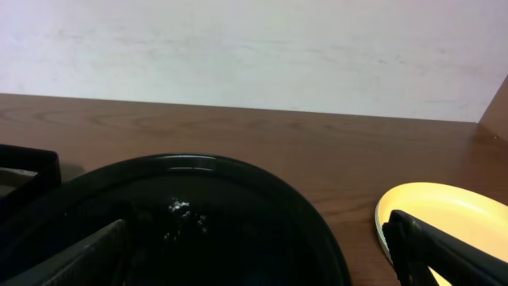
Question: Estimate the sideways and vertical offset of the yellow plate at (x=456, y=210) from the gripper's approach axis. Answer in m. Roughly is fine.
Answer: The alignment correction needed for the yellow plate at (x=456, y=210) in the gripper's own frame is 0.27 m right and 0.15 m down.

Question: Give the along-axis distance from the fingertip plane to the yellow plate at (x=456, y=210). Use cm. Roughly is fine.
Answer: The forward offset of the yellow plate at (x=456, y=210) from the gripper's fingertips along the gripper's pointing direction is 20 cm.

